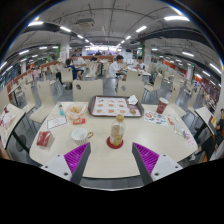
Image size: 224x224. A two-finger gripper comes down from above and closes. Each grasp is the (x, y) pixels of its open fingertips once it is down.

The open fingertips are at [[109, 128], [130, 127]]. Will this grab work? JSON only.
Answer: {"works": false, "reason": "misses"}

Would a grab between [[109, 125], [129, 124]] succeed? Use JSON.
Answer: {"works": false, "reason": "slips"}

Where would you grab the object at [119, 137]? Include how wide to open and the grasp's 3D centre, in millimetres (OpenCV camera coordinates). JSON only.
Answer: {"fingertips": [[110, 119], [126, 125]], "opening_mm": 68, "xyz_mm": [23, 44, 350]}

